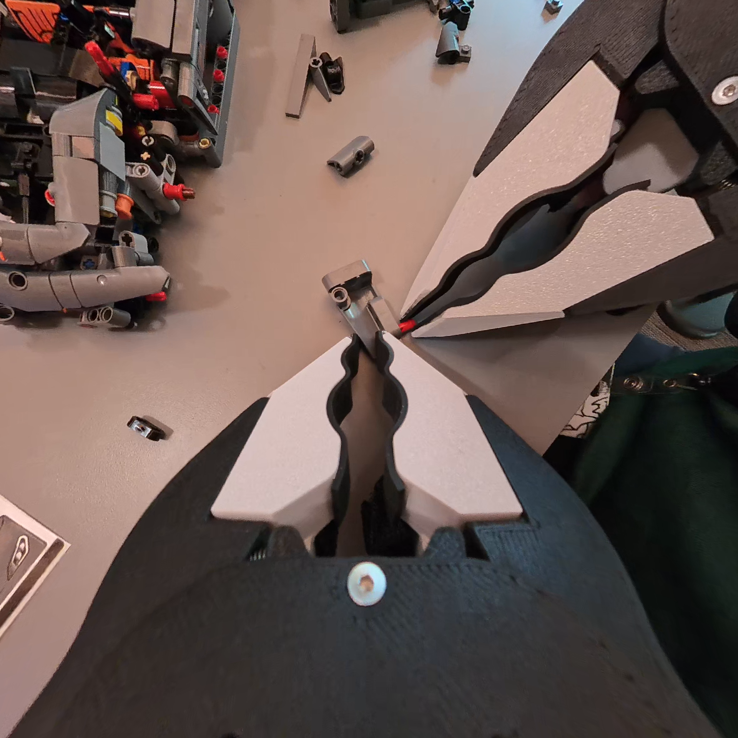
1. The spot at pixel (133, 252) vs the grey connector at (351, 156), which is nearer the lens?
spot at pixel (133, 252)
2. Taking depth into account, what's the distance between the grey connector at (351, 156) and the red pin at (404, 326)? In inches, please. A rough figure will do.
4
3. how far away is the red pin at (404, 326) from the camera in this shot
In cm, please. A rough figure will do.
15
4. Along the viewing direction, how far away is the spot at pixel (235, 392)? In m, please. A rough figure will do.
0.15
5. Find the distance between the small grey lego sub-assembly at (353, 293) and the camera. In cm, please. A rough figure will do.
16
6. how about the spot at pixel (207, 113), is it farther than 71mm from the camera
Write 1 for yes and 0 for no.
1
